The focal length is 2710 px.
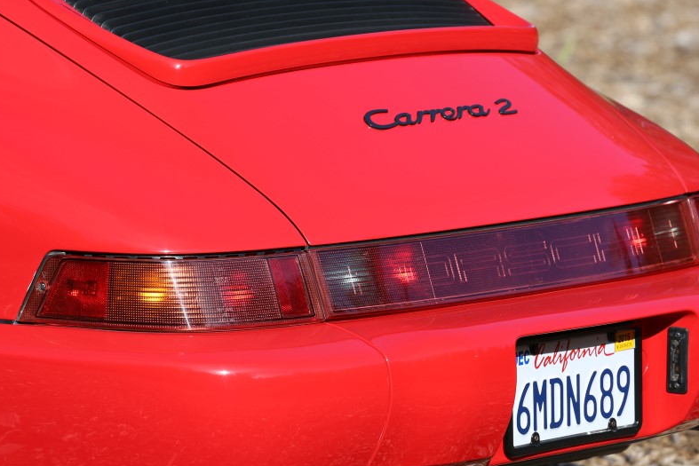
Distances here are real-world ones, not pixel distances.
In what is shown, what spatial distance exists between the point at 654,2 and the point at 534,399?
1586 cm

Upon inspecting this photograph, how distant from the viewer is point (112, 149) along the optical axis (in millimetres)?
5448

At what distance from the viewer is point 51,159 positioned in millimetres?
5356

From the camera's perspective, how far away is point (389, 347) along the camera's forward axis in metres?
5.26

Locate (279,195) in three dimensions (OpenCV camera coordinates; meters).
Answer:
(-0.14, -0.07, 5.41)

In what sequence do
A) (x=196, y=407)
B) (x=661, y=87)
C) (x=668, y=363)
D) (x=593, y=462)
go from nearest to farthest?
(x=196, y=407) → (x=668, y=363) → (x=593, y=462) → (x=661, y=87)

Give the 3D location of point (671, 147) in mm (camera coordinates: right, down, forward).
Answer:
(794, -211, 6685)

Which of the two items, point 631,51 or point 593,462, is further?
point 631,51

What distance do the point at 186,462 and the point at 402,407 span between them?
461mm

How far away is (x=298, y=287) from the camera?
5.31 metres

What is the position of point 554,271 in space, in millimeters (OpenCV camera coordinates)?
(440, 82, 5807)

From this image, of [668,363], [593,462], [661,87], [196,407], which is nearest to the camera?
[196,407]

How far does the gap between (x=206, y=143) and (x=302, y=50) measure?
0.63 meters

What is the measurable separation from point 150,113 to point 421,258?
65 centimetres

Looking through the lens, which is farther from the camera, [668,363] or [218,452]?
[668,363]

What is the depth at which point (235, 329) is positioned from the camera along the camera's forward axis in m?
5.23

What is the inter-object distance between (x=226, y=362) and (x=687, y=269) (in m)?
1.59

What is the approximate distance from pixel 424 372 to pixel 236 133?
2.31ft

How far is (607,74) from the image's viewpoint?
1821cm

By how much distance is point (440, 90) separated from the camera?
620cm

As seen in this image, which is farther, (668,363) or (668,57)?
(668,57)

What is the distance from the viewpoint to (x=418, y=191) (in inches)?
221

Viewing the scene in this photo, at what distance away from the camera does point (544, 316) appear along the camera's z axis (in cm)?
560
